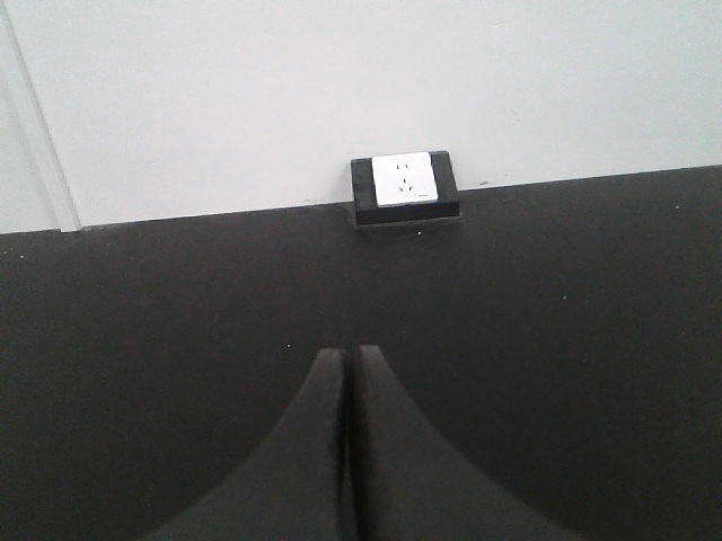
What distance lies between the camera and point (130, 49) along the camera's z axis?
0.731 meters

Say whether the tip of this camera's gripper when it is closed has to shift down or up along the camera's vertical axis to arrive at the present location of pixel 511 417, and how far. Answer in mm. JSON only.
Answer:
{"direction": "down", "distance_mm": 106}

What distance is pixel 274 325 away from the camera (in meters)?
0.580

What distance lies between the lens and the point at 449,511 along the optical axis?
0.204 ft

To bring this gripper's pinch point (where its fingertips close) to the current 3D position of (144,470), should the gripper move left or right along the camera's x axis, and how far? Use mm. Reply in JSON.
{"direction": "left", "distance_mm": 154}

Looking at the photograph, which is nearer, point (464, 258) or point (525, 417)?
point (525, 417)

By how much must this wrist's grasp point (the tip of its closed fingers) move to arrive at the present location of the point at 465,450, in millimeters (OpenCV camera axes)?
(88, 123, 298)

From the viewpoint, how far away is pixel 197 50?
0.735 m

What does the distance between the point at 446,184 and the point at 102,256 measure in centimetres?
47.6

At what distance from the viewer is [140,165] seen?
80.6cm

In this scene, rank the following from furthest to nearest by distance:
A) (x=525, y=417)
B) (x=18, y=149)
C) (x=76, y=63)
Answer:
(x=18, y=149) > (x=76, y=63) > (x=525, y=417)

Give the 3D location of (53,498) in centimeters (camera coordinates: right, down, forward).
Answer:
(-21.5, 18.6, 41.1)

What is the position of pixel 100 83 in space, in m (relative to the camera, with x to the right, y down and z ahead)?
(-0.328, -0.216, 0.750)

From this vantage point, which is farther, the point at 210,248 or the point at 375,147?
the point at 375,147

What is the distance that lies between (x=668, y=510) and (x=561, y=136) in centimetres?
56.7

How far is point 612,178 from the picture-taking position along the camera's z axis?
82.9 cm

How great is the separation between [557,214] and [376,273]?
0.894 ft

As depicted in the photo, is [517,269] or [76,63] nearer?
[517,269]

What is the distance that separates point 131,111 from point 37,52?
13.1cm

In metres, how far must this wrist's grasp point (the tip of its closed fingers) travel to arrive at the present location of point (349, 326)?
0.450

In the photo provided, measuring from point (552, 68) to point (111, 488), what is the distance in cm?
71.1

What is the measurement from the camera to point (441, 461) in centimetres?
7.5

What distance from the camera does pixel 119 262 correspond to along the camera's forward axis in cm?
73.3

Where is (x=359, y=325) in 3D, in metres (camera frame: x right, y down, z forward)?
(0.013, 0.081, 0.568)

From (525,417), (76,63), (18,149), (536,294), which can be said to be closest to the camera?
(525,417)

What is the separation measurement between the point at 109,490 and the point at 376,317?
28.3cm

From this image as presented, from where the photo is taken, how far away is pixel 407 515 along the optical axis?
0.061 metres
